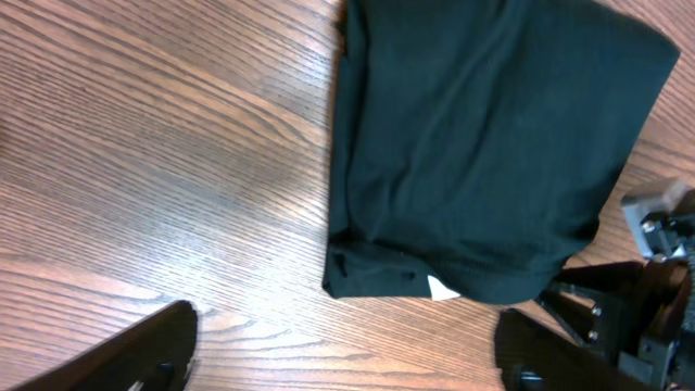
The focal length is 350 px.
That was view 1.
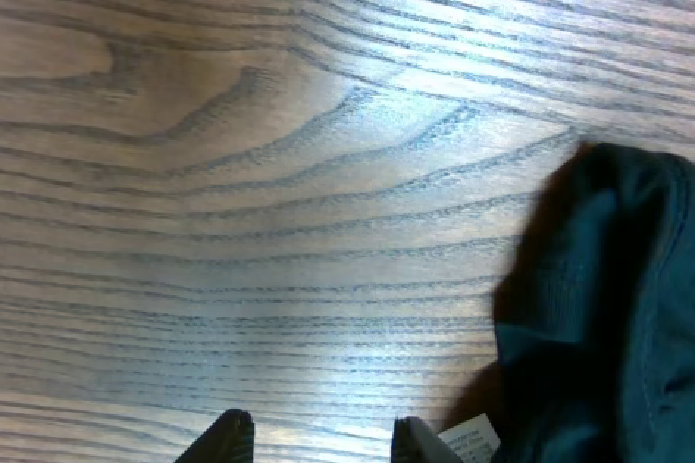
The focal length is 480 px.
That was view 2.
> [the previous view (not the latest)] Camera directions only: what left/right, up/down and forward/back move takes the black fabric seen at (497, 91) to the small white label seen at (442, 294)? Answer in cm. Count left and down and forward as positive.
[+2.5, +15.6, +5.3]
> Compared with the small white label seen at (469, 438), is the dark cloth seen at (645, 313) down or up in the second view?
up
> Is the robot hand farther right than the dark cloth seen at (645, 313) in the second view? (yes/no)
No
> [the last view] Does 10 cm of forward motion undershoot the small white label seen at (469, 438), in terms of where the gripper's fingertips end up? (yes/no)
No
